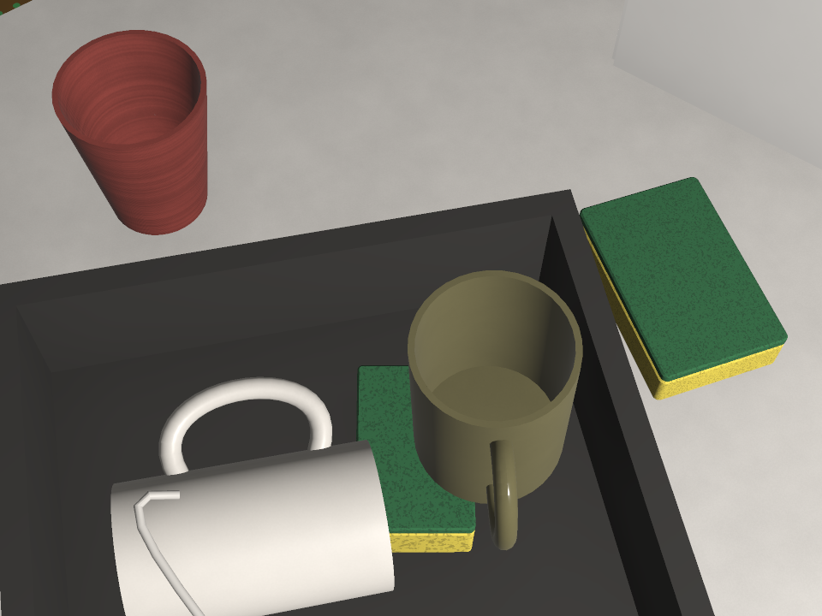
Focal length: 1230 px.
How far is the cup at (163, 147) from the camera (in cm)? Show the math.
Actual span: about 11.3 cm
Edge pixels: (98, 38), (201, 210)
Apparent span = sqrt((201 - 98)^2 + (210 - 38)^2) = 200 px
Distance from the camera = focal length * actual span / apparent span = 1230 * 11.3 / 200 = 69.5 cm
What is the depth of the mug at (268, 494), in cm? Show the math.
Actual span: about 11.3 cm
Edge pixels: (112, 520), (378, 476)
Apparent span = sqrt((378 - 112)^2 + (520 - 476)^2) = 270 px
Distance from the camera = focal length * actual span / apparent span = 1230 * 11.3 / 270 = 51.5 cm
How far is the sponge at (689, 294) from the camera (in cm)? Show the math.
Actual span: about 11.6 cm
Edge pixels: (654, 188), (719, 380)
Apparent span = sqrt((719 - 654)^2 + (380 - 188)^2) = 203 px
Distance from the camera = focal length * actual span / apparent span = 1230 * 11.6 / 203 = 70.3 cm
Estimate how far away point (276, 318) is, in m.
0.665
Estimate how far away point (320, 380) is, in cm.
66.4
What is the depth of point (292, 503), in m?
0.520
